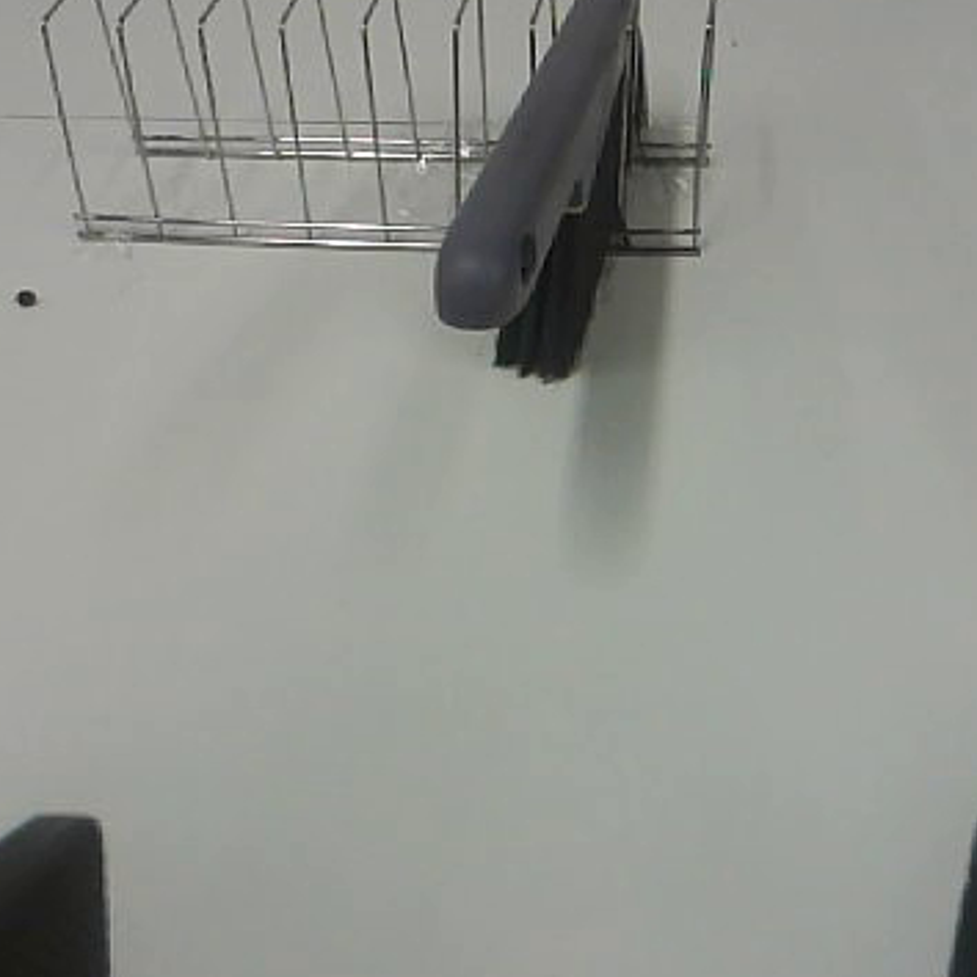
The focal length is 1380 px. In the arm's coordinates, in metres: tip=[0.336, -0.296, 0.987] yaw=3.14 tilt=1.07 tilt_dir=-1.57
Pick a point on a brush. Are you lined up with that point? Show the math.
Brush: pixel (545, 169)
Where the gripper would land if lowered straight down: below the picture
Error right in the picture ≈ 0.011 m
Error up in the picture ≈ 0.334 m
Picture right, in the arm's axes = (cos(yaw), sin(yaw)) = (cos(3.14), sin(3.14)) = (-1.000, 0.002)
Picture up, in the arm's axes = (-sin(yaw), cos(yaw)) = (-0.002, -1.000)
Move = error right × picture right + error up × picture up = 0.011 × (-1.000, 0.002) + 0.334 × (-0.002, -1.000) = (-0.012, -0.334) m
Goal = tip + move = (0.336, -0.296) + (-0.012, -0.334) = (0.324, -0.630) m
Distance to move = √((-0.012)² + (-0.334)²) = 0.334 m
Lined up (within 0.02 m)? 0.334 ≥ 0.02, so no
